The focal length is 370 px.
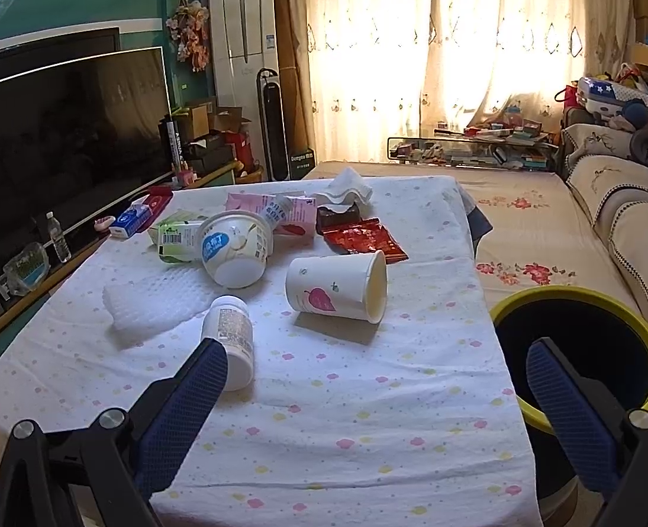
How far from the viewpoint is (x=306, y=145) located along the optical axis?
306.9 centimetres

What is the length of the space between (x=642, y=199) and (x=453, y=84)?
188.1 cm

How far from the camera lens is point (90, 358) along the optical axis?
1.156ft

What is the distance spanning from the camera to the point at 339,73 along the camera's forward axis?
2767 millimetres

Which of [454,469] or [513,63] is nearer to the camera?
[454,469]

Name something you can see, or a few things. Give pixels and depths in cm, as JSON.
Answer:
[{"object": "pink carton", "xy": [302, 213], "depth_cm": 47.6}, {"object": "red wrapper", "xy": [364, 238], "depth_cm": 47.8}, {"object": "paper cup", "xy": [335, 289], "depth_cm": 33.3}, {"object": "white pill bottle", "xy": [231, 336], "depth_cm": 30.1}]

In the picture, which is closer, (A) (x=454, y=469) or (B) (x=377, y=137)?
(A) (x=454, y=469)

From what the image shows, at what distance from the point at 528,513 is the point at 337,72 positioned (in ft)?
10.307

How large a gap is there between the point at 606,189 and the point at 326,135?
235.2cm

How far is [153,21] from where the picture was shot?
1.989 m

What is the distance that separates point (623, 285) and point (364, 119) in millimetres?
2423

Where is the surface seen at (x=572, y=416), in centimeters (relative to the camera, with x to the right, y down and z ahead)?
(6.0, 4.0, 6.9)

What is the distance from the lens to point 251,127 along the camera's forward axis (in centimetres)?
263.4

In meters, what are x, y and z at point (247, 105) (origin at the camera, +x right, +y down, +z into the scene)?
(-0.629, -1.204, 2.599)

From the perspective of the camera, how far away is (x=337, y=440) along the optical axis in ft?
0.799

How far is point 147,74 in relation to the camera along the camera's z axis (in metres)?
1.870

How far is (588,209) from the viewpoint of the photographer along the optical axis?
1.466 metres
